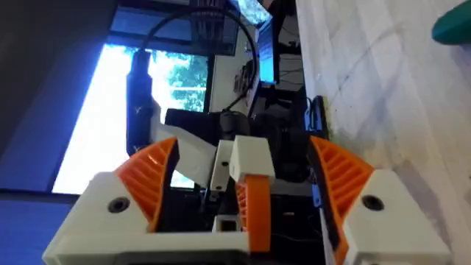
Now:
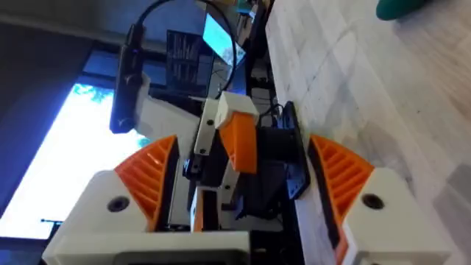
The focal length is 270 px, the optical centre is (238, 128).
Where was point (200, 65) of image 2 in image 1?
[226, 21]
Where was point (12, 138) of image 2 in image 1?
[54, 101]
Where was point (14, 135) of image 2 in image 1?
[56, 97]
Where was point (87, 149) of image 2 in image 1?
[122, 109]
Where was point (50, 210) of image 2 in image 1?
[95, 166]
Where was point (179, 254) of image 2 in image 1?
on the gripper
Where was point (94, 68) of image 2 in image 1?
[122, 26]
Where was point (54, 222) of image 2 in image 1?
hidden
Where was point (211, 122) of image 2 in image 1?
[226, 164]
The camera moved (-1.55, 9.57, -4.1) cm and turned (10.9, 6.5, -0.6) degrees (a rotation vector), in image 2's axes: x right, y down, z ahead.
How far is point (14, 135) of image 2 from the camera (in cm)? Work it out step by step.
Same point in image 1: (56, 97)
Lens distortion: small
Without the rotation = (56, 97) rotated by (-10.9, -6.5, 0.6) degrees = (9, 146)
Parallax in y = 146 - 135 = 11 px
Pixels from centre = 146 - 128 = 18 px
Depth = (focal length * move down - pixels from centre * move ahead) / parallax = (270 * 9.57 - 18 * (-4.1)) / 11 = (2583.9 - (-73.8)) / 11 = 2657.7 / 11 = 241.6 cm
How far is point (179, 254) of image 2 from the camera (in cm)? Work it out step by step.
Same point in image 1: it moves with the camera, so can't triangulate
Depth by eye ≈ 9.0 cm
